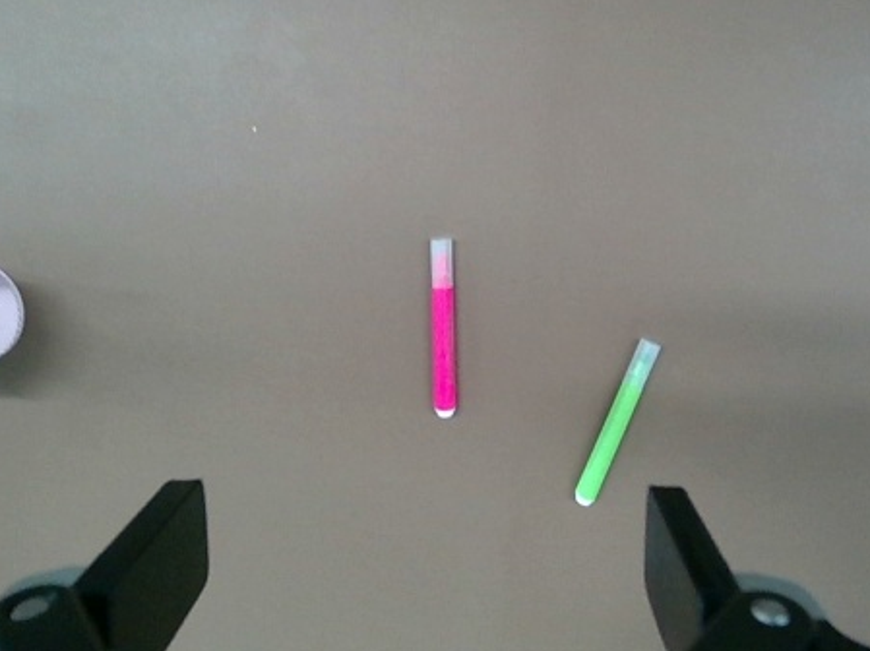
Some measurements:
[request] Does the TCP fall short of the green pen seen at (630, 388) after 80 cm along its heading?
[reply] no
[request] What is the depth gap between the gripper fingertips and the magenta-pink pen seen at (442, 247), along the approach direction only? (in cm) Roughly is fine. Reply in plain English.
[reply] Only counting the approach direction, the magenta-pink pen seen at (442, 247) is forward of the fingertip plane by 39 cm.
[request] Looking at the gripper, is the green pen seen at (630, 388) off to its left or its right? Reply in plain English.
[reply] In the photo, the green pen seen at (630, 388) is found to the right of the gripper.
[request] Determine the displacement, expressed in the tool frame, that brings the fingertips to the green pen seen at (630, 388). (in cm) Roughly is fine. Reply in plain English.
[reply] The hand-frame displacement from the fingertips to the green pen seen at (630, 388) is 12 cm right, 10 cm down and 37 cm forward.
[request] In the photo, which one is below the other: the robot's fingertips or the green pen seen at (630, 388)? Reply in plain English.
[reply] In the photo, the robot's fingertips are below the green pen seen at (630, 388).
